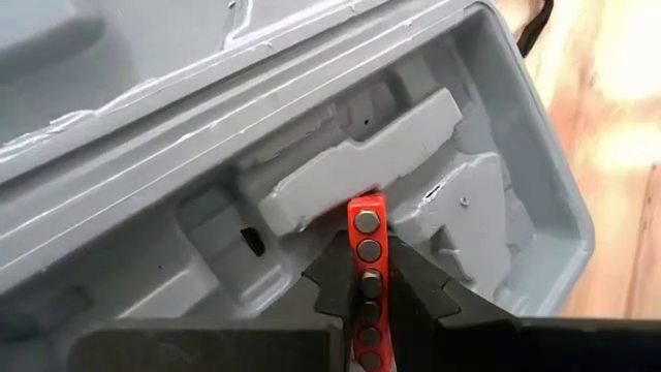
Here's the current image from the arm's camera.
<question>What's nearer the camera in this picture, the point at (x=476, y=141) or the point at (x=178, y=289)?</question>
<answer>The point at (x=178, y=289) is closest.</answer>
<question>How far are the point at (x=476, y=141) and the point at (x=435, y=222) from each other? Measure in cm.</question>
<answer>approx 4.7 cm</answer>
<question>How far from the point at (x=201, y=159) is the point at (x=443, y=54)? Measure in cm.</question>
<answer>I get 9.5 cm.</answer>
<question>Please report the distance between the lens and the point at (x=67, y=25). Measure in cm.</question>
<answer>The depth is 7.7 cm.</answer>
